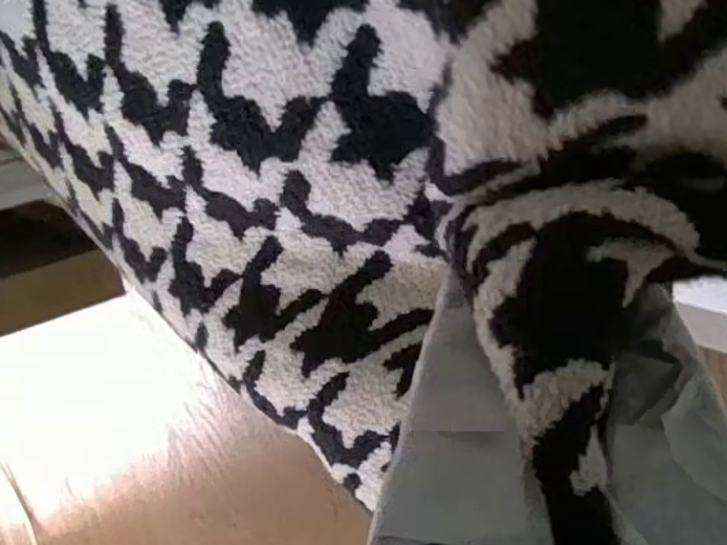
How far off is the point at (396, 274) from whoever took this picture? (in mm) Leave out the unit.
134
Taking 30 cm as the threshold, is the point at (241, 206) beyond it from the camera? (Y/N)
N
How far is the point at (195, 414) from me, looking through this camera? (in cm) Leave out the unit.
69.4
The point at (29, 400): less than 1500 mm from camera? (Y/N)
Y
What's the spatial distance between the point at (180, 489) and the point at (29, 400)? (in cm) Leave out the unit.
35.3
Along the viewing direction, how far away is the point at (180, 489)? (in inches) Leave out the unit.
30.7
